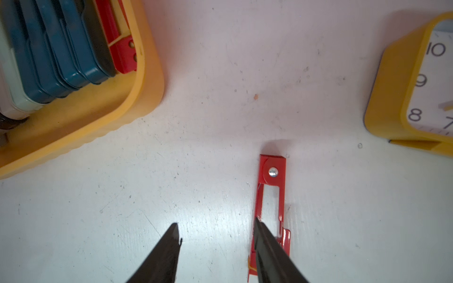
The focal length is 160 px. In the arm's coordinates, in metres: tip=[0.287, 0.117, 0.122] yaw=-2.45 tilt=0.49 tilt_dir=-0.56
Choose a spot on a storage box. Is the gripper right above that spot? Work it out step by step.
Storage box: at (150, 80)
Going straight down, the gripper lands at: (236, 183)
Error right in the picture ≈ -0.083 m
Error up in the picture ≈ 0.107 m
Picture right, in the arm's axes = (cos(yaw), sin(yaw)) = (cos(-2.45), sin(-2.45)) = (-0.770, -0.638)
Picture up, in the arm's axes = (-sin(yaw), cos(yaw)) = (0.638, -0.770)
Move = error right × picture right + error up × picture up = -0.083 × (-0.770, -0.638) + 0.107 × (0.638, -0.770) = (0.132, -0.029) m
Goal = tip + move = (0.287, 0.117) + (0.132, -0.029) = (0.419, 0.088) m
Distance to move = √(0.132² + (-0.029)²) = 0.135 m
Lined up (within 0.02 m)? 0.135 ≥ 0.02, so no
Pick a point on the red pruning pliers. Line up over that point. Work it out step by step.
Red pruning pliers: at (270, 196)
Going straight down, the gripper lands at: (236, 183)
Error right in the picture ≈ 0.044 m
Error up in the picture ≈ -0.013 m
Picture right, in the arm's axes = (cos(yaw), sin(yaw)) = (cos(-2.45), sin(-2.45)) = (-0.770, -0.638)
Picture up, in the arm's axes = (-sin(yaw), cos(yaw)) = (0.638, -0.770)
Move = error right × picture right + error up × picture up = 0.044 × (-0.770, -0.638) + (-0.013) × (0.638, -0.770) = (-0.042, -0.018) m
Goal = tip + move = (0.287, 0.117) + (-0.042, -0.018) = (0.245, 0.099) m
Distance to move = √((-0.042)² + (-0.018)²) = 0.046 m
Already lined up (within 0.02 m)? 0.046 ≥ 0.02, so no
